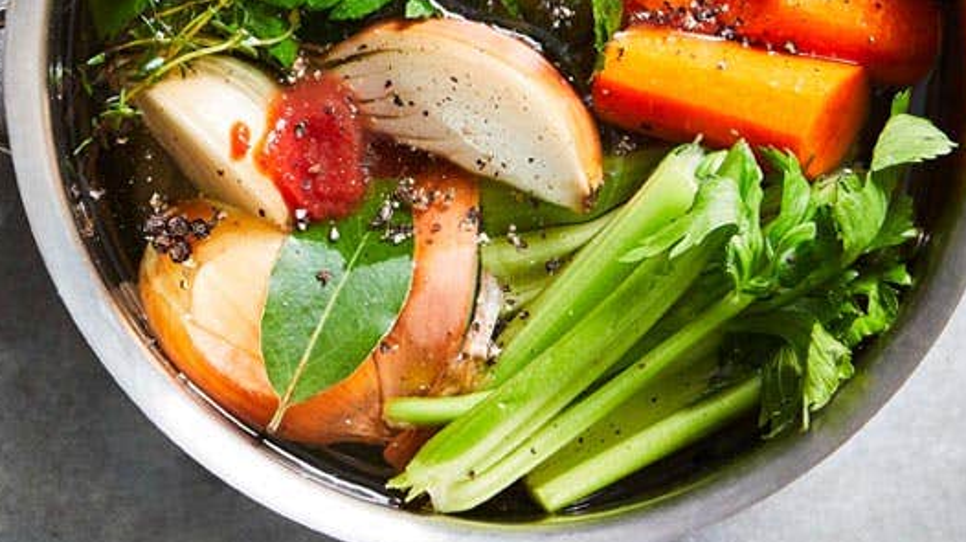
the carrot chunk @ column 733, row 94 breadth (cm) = 2.4
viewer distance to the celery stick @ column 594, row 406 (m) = 0.565
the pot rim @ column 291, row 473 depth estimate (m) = 0.566
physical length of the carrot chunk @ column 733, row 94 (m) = 0.063
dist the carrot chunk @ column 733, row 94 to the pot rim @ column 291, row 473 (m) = 0.137
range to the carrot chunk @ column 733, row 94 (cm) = 56.1
